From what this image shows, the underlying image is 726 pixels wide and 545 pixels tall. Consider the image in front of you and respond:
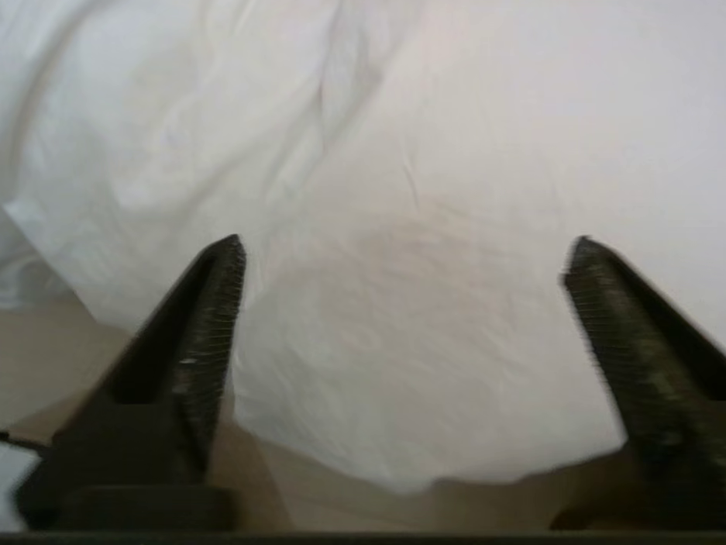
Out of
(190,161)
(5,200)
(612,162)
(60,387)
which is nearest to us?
(612,162)

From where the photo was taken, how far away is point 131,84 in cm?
32.4

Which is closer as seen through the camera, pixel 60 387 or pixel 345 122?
pixel 345 122

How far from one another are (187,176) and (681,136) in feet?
1.028

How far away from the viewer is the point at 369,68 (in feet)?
1.024

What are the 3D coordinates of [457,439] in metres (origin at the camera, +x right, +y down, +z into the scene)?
(0.075, 0.132, 0.395)

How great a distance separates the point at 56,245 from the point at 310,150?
0.241 metres

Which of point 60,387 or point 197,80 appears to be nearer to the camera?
point 197,80

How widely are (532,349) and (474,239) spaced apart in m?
0.090

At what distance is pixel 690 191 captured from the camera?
299mm

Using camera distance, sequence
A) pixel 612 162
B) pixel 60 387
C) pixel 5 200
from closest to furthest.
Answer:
pixel 612 162, pixel 5 200, pixel 60 387

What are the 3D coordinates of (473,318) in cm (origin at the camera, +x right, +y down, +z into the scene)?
(7.3, 3.0, 32.9)

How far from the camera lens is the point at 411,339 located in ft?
1.130

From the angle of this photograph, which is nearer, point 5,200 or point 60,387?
point 5,200

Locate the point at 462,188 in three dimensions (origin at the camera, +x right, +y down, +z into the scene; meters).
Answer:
(0.060, -0.050, 0.298)

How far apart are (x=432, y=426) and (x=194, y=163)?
0.261 metres

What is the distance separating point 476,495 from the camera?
2.804ft

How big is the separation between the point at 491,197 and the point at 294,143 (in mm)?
129

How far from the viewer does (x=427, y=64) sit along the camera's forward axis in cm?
30.2

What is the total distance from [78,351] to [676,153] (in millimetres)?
843

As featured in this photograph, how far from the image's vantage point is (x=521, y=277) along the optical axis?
12.34 inches

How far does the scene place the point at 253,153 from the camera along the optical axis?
1.083 feet

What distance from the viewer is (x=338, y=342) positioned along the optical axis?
1.183ft
